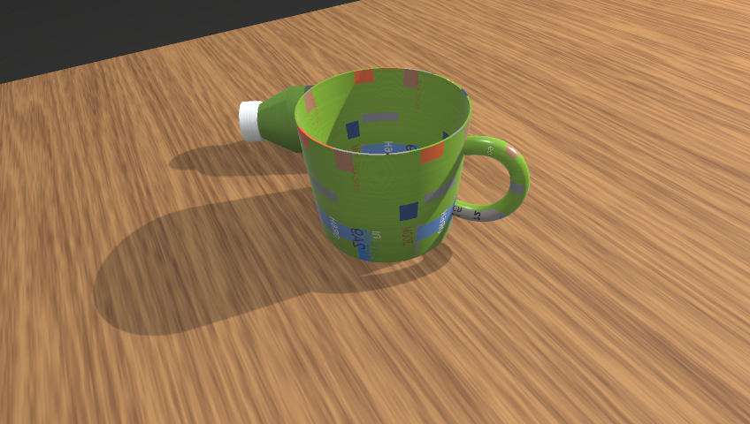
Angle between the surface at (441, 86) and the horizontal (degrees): 88 deg
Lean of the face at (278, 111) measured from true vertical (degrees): 41 deg
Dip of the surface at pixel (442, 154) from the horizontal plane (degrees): 88 deg
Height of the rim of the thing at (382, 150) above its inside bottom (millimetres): 75mm
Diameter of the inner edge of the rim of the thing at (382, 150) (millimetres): 92mm
